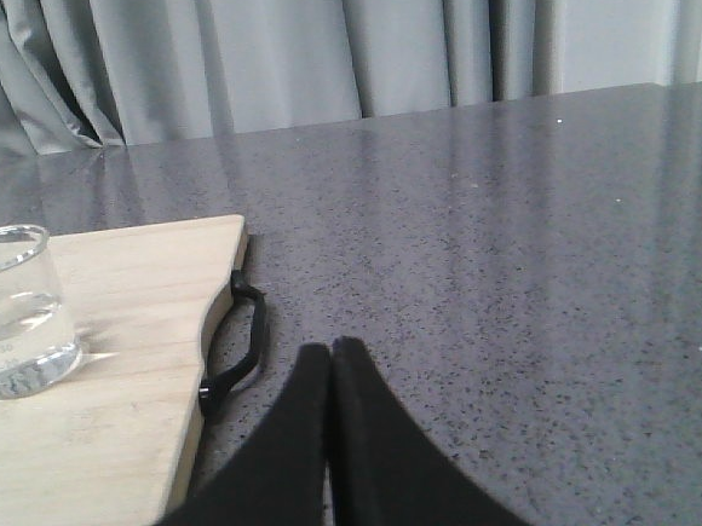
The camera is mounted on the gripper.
Estimate the distance between the camera and the pale board near (128, 357).
A) 27.0 cm B) 19.2 cm
A
Would you say the pale board near (128, 357) is left or right of the gripper?
A) right B) left
B
